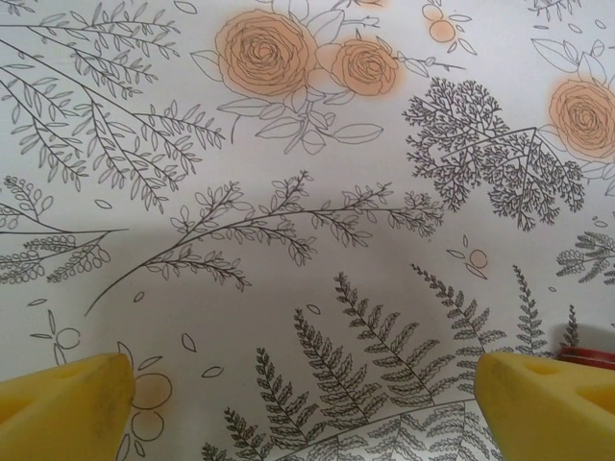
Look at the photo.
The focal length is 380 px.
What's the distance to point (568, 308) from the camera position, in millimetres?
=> 148
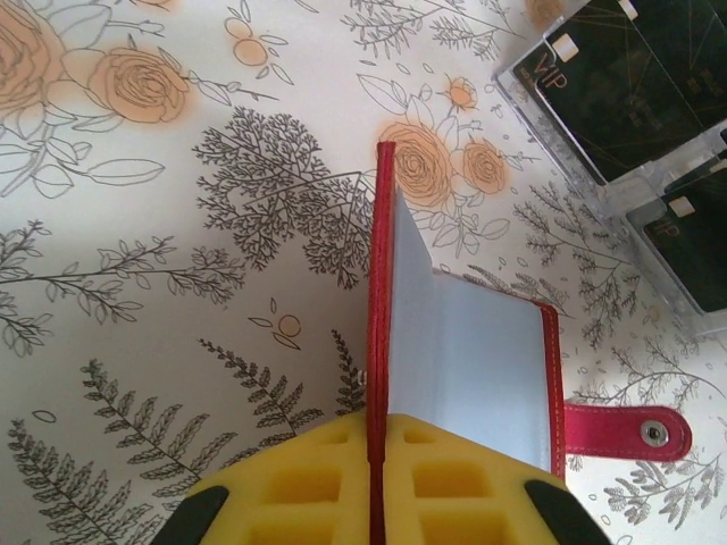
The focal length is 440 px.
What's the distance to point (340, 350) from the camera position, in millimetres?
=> 152
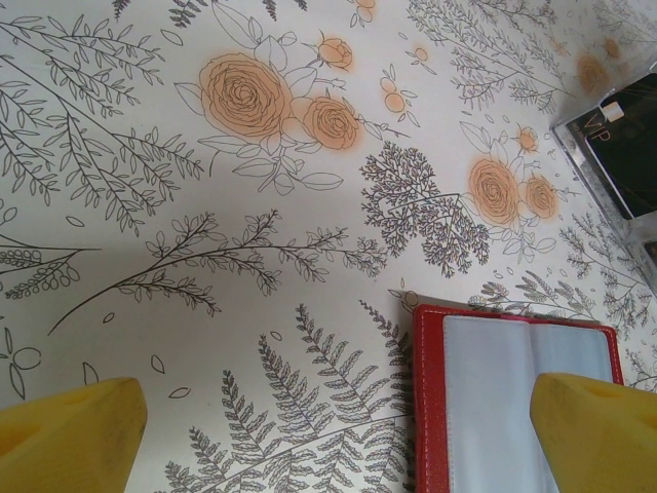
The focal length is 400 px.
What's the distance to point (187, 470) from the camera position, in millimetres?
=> 131
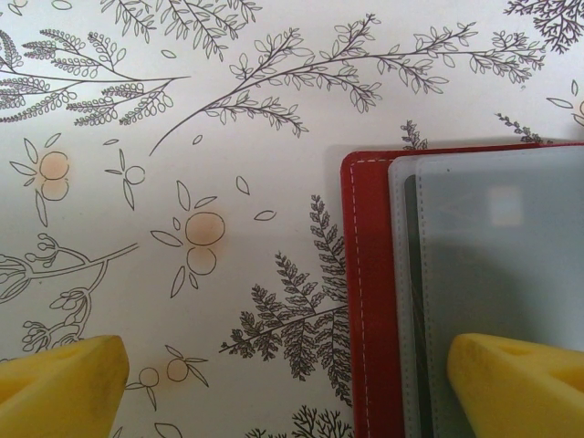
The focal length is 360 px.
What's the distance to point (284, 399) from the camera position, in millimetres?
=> 103
